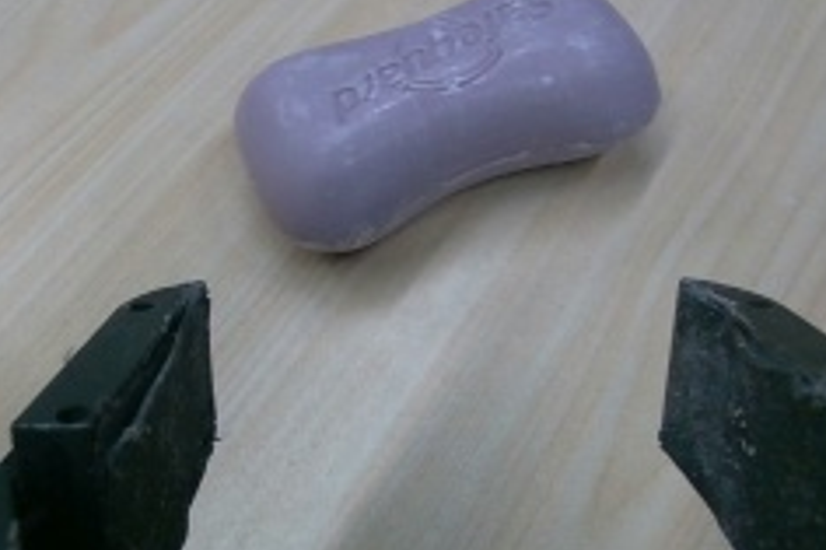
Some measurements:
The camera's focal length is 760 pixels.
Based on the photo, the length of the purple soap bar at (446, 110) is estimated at 9 cm.
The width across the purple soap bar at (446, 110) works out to 4 cm.
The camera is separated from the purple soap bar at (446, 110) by 16 cm.
